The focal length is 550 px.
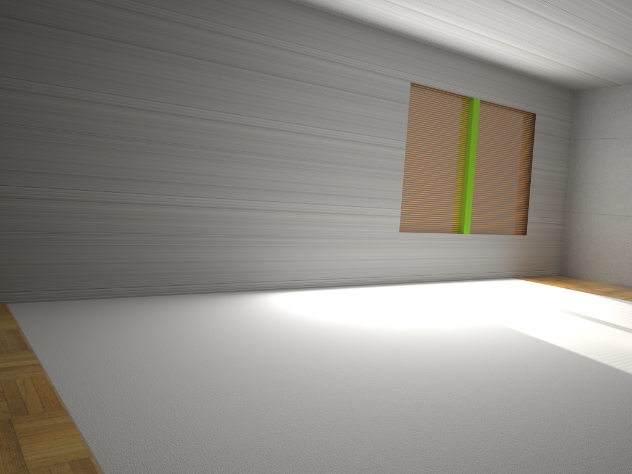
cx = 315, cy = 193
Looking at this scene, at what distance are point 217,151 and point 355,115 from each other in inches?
73.0

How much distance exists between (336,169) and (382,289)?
1.54 m

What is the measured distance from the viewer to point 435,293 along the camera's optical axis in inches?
257

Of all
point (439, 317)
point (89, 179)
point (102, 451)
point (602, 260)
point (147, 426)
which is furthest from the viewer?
point (602, 260)

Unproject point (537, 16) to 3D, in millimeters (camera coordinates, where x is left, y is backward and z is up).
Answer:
(-2359, -5801, 1882)

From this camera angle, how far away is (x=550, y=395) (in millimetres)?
3259

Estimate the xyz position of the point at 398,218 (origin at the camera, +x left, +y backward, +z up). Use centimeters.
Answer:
(-105, -698, -32)

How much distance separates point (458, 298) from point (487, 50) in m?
3.31

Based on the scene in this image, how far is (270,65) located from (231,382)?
365 centimetres

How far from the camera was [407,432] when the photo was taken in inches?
102

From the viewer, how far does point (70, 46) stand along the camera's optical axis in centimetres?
464

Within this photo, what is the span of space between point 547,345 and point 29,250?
4.33 meters

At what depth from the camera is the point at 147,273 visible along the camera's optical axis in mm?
5119

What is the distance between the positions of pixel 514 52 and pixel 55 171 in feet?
18.9

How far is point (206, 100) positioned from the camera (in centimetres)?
538

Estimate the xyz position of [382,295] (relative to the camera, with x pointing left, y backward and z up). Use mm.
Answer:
(-748, -6094, -1146)

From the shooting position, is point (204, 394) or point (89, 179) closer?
point (204, 394)

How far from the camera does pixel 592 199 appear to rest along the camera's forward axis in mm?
8914

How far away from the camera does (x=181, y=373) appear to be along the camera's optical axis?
3.16 m

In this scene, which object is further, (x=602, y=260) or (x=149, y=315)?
(x=602, y=260)

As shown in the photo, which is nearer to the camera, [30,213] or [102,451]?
[102,451]

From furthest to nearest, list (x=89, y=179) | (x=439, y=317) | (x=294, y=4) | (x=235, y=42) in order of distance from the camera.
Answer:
(x=294, y=4), (x=235, y=42), (x=439, y=317), (x=89, y=179)

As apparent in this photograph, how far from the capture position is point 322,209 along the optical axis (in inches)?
247
